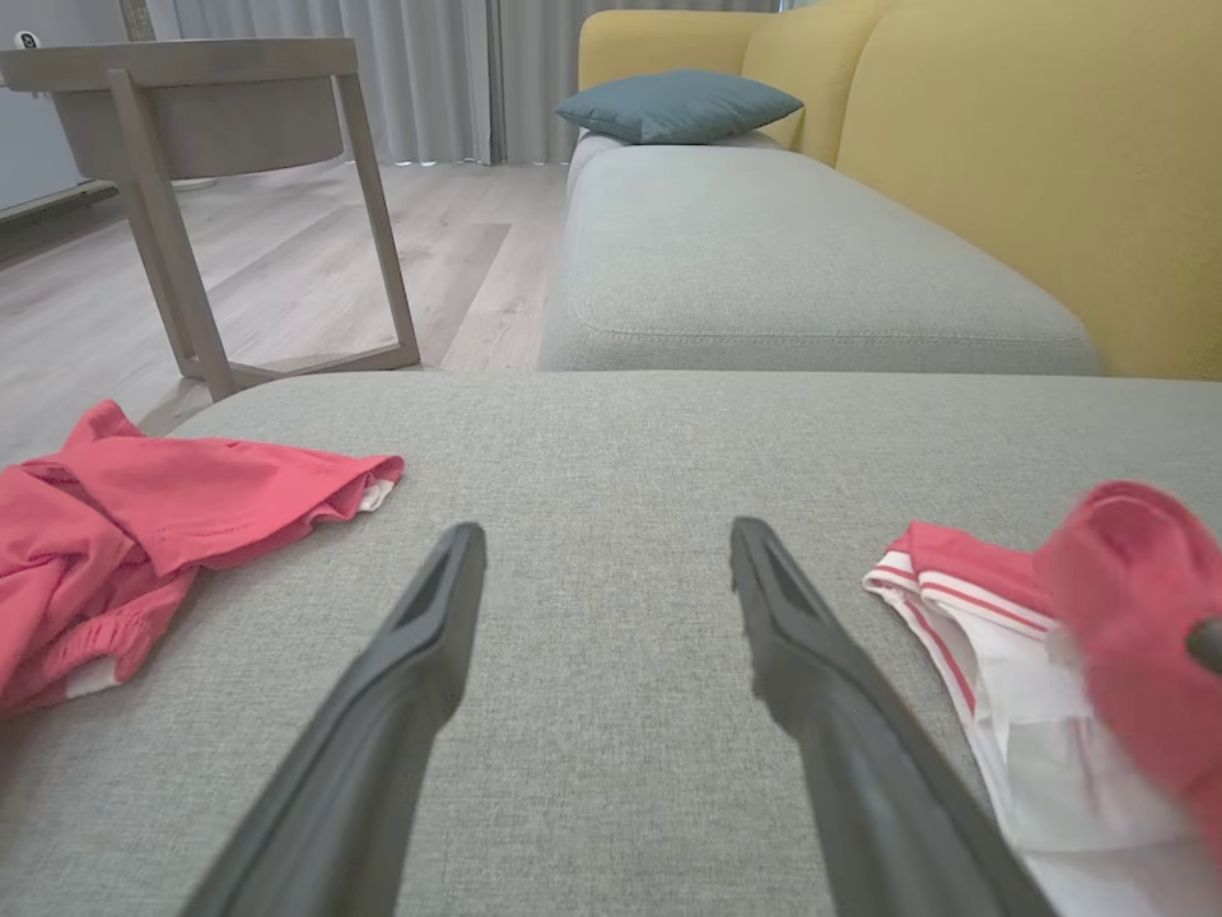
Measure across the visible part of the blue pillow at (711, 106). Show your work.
Real span ≈ 66.2 cm
Edge pixels: (556, 106), (802, 106)
Span in the image = 802 − 556 = 246 px
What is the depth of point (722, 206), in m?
0.855
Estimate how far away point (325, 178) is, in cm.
304.3
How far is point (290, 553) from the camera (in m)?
0.270
